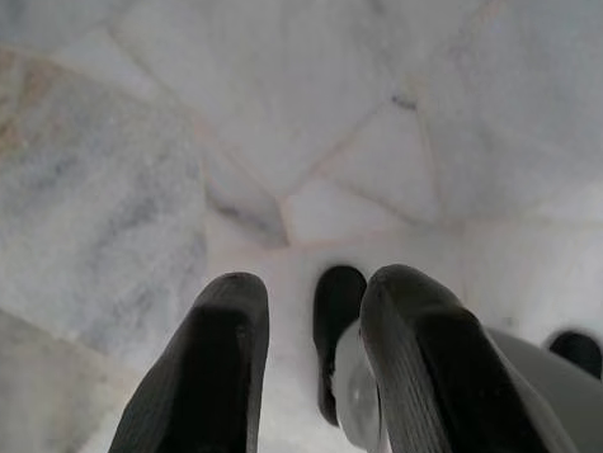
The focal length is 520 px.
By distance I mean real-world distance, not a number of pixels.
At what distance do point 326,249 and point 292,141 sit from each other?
0.14 m

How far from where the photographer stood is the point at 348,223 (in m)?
0.66

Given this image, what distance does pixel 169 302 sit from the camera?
0.66 m

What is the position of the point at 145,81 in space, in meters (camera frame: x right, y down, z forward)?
(-0.202, -0.186, 0.665)

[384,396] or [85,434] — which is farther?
[85,434]

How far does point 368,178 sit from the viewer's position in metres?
0.66

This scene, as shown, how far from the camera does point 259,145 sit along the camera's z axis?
0.66 m

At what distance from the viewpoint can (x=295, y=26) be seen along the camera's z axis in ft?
2.20

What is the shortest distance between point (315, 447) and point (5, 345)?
42.9 centimetres

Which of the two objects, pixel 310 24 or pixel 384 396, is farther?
pixel 310 24

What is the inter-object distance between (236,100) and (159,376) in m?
0.63

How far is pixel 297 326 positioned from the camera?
25.78 inches

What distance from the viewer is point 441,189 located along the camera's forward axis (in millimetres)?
663

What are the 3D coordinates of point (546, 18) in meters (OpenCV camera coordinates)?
(0.308, -0.262, 0.675)

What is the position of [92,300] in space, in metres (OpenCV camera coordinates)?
(-0.274, 0.096, 0.656)

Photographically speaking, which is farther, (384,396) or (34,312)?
(34,312)

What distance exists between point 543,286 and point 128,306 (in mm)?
533

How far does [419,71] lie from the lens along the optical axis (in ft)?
2.19

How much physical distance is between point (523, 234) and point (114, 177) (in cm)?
52.8

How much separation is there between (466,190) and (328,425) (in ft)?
1.14

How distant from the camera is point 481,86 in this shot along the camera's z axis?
669 millimetres
